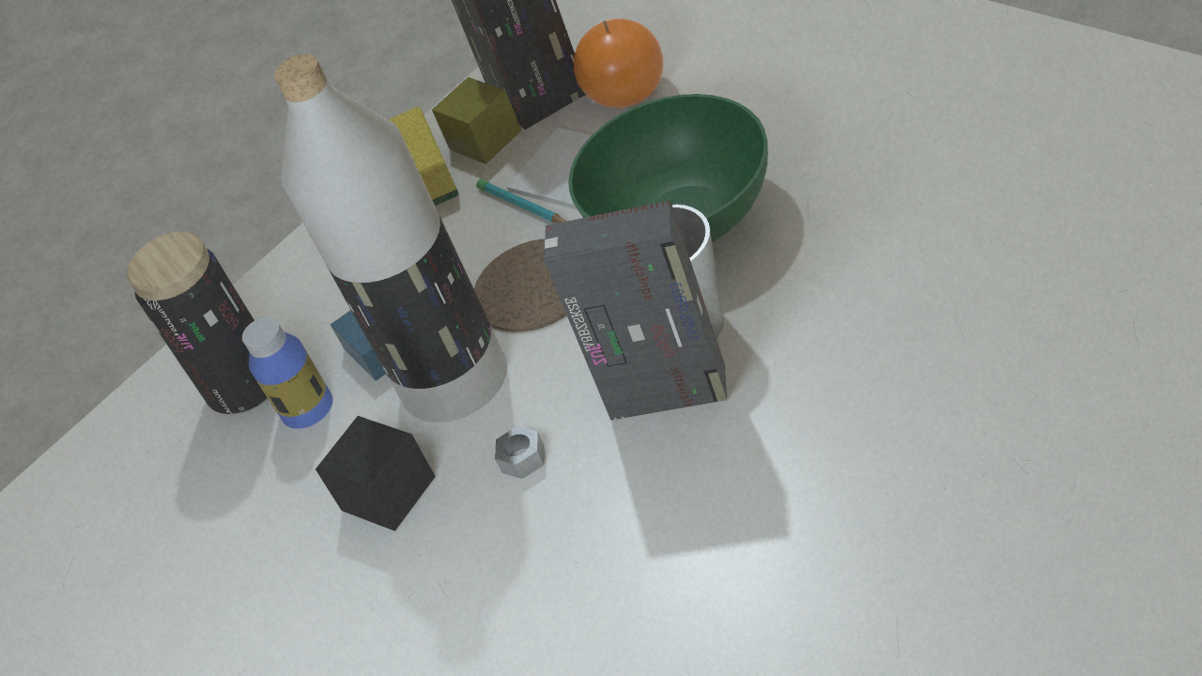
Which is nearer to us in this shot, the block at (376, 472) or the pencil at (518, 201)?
the block
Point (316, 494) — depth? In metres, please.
1.26 m
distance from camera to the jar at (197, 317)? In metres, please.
1.26 m
